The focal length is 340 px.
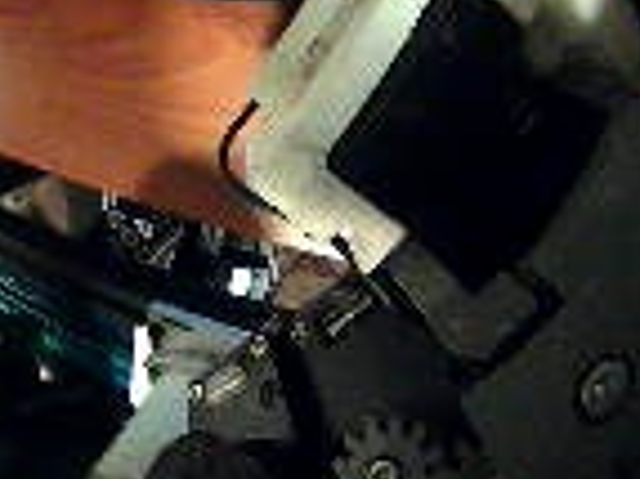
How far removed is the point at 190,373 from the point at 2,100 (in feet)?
0.839

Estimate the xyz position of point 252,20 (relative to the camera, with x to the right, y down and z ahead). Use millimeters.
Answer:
(-23, -93, 125)

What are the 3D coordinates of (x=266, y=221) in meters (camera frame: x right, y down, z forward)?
(-0.026, -0.008, 0.169)

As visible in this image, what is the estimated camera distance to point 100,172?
0.159 meters

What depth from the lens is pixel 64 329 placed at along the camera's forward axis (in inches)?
11.90

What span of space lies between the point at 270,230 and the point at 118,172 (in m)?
0.088

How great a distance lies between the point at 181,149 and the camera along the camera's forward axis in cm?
15.2

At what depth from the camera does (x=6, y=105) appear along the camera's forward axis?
139mm

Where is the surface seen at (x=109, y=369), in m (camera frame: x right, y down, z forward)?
(-0.203, 0.154, 0.319)

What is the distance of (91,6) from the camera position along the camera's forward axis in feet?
0.379

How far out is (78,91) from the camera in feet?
0.449

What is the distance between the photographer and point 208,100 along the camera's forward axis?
5.56 inches

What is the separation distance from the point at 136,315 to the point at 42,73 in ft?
0.728

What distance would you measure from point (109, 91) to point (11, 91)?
0.273ft

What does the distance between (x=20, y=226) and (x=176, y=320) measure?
0.697 ft

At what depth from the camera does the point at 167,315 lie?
26.7 centimetres

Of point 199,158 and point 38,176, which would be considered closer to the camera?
point 199,158

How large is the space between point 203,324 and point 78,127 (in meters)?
0.182

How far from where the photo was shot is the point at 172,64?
13.3 centimetres
